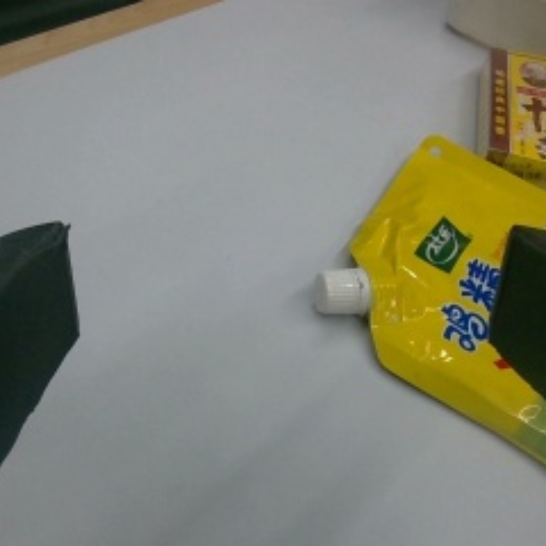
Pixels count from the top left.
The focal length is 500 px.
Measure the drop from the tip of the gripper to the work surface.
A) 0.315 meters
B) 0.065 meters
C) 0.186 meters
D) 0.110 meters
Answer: D) 0.110 meters
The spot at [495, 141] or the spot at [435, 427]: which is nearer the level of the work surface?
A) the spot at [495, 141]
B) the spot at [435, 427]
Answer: B) the spot at [435, 427]
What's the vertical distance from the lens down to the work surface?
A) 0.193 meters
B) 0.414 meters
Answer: A) 0.193 meters
